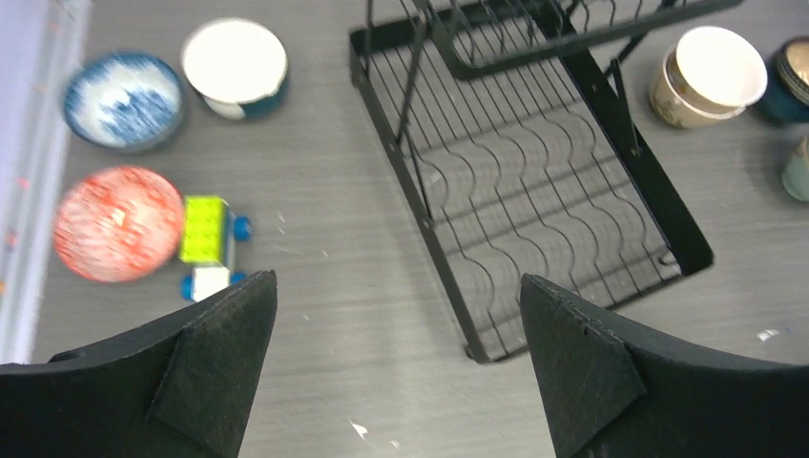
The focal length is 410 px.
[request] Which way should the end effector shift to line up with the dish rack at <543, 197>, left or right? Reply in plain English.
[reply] Right, that's it.
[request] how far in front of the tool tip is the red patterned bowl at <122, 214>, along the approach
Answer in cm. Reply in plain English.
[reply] Close to 21.4 cm.
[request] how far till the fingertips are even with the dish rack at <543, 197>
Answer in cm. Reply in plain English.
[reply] About 27.2 cm along the axis.
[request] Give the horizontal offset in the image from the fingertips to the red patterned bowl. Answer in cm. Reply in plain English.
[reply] About 30.0 cm left.
